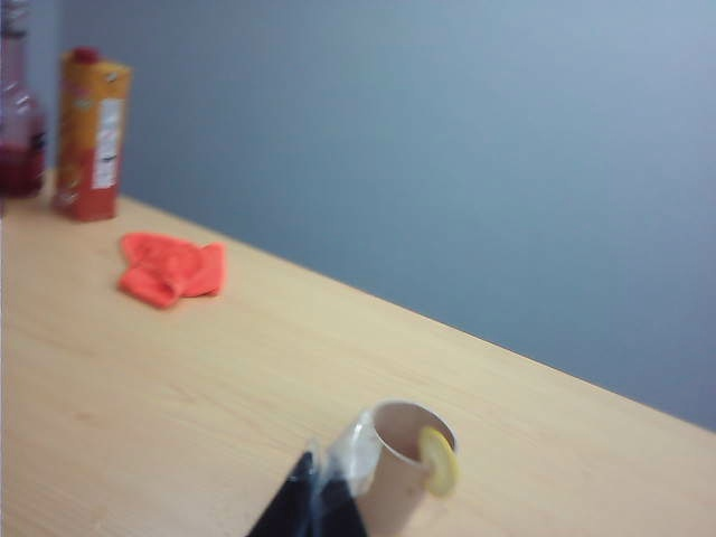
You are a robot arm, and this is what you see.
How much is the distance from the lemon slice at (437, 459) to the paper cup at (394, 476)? ~0.04 m
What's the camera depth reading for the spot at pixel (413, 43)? ~1.29 m
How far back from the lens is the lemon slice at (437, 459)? ~0.39 m
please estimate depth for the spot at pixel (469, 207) ~1.43 m
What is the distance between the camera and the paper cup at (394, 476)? ~0.40 m
